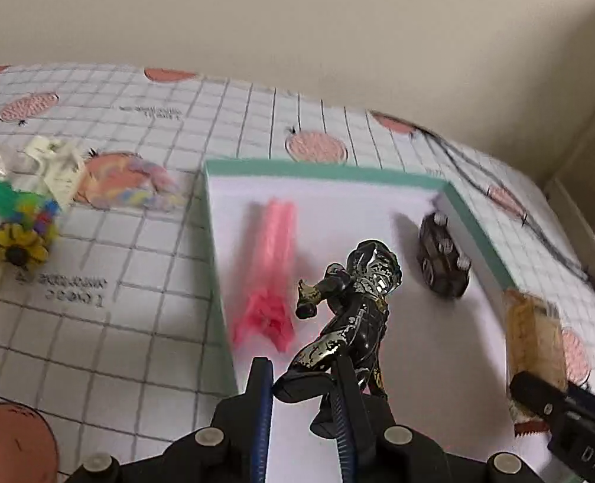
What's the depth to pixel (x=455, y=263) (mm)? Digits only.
243

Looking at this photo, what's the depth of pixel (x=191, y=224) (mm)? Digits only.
244

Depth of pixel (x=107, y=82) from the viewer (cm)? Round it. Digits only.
35

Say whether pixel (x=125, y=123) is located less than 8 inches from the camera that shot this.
no

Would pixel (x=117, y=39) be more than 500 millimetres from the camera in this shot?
no

